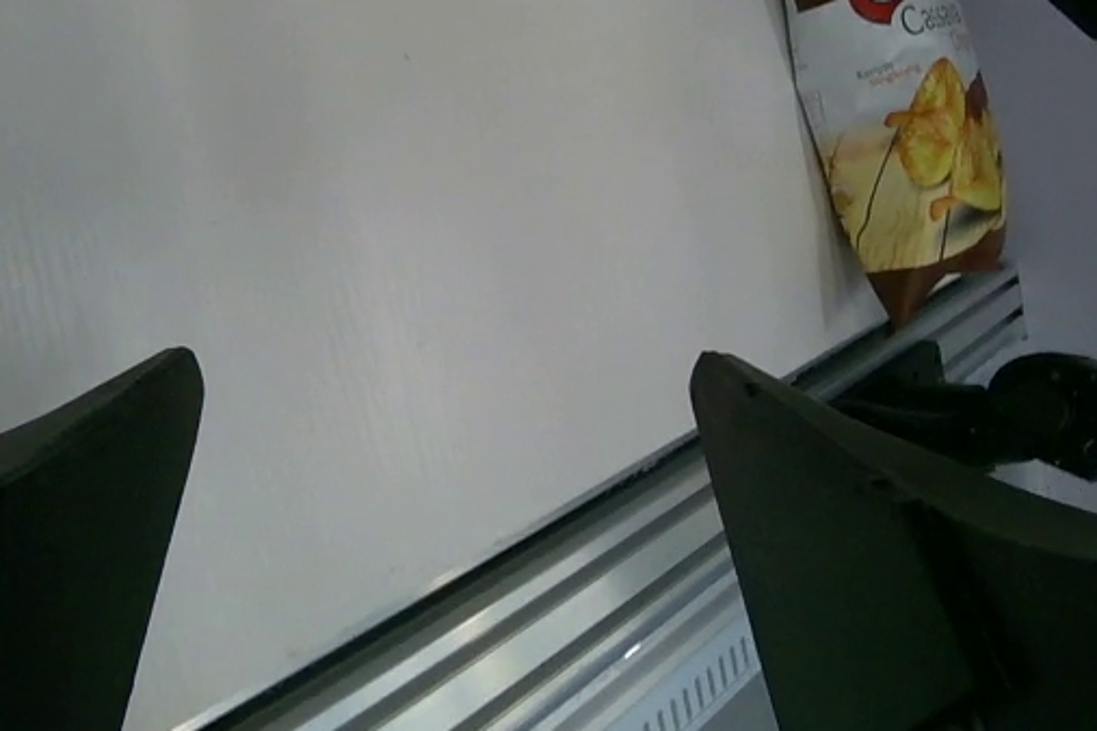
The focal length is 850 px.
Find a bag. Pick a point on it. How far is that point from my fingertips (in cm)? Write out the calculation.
Where the fingertips would meet: pixel (451, 364), depth ≈ 14.9 cm
Bag: pixel (888, 83), depth ≈ 51.8 cm
Forward = object depth - fingertip depth = 51.8 - 14.9 = 36.9 cm
Right of the fingertips ≈ 26.5 cm
Down from the fingertips ≈ -12.5 cm
Total distance = √(forward² + right² + down²) = √(36.9² + 26.5² + (-12.5)²) = 47.1 cm
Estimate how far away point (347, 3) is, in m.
0.341
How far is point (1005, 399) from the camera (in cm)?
49.7
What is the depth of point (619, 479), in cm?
42.5
